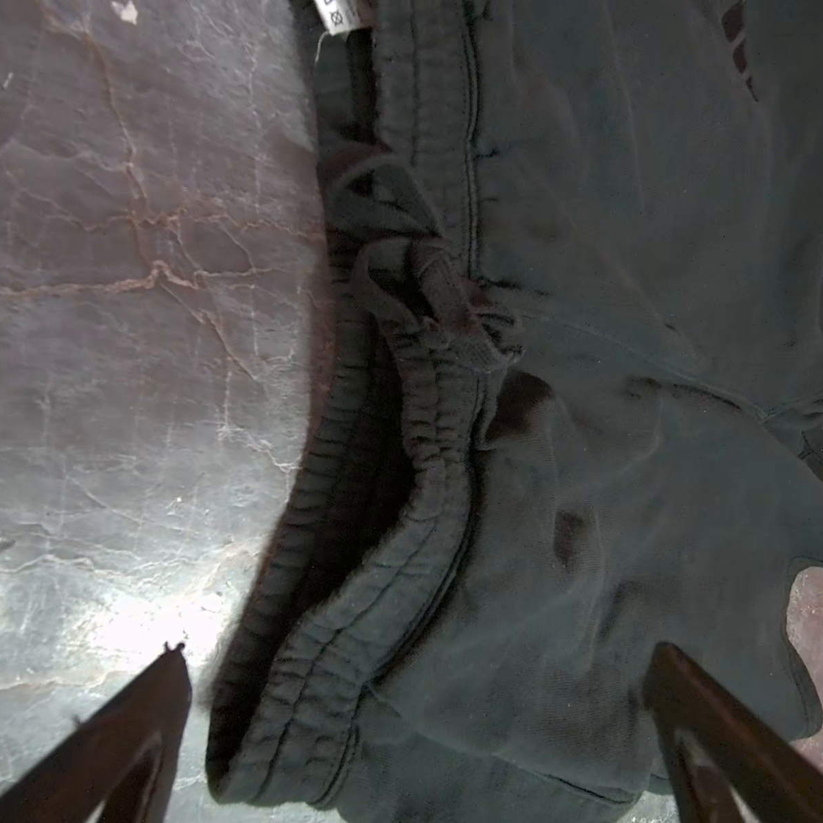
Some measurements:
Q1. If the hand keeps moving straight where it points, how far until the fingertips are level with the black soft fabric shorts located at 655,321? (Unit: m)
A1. 0.168m

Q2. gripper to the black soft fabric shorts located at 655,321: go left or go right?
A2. right

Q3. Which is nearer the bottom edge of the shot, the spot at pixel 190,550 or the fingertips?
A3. the fingertips

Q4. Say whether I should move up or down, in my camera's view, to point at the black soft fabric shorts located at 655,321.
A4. up

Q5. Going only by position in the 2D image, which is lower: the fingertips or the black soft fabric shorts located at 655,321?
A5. the fingertips

